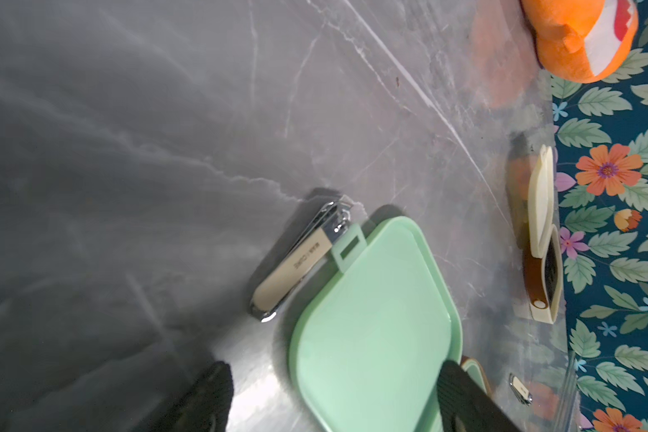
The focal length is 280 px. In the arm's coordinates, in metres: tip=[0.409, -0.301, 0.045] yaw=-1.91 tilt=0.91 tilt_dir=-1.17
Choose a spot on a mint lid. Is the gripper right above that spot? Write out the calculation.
Mint lid: pixel (369, 310)
Going straight down, the gripper lands at: (296, 353)
Error right in the image ~ 0.044 m
Error up in the image ~ 0.009 m
Image right, in the arm's axes = (cos(yaw), sin(yaw)) = (cos(-1.91), sin(-1.91)) = (-0.333, -0.943)
Image up, in the arm's axes = (-sin(yaw), cos(yaw)) = (0.943, -0.333)
Move = error right * image right + error up * image up = 0.044 * (-0.333, -0.943) + 0.009 * (0.943, -0.333) = (-0.006, -0.044) m
Goal = tip + move = (0.409, -0.301) + (-0.006, -0.044) = (0.403, -0.345) m
Distance to move = sqrt((-0.006)**2 + (-0.044)**2) = 0.044 m
Lined up (within 0.02 m)? 0.044 >= 0.02, so no
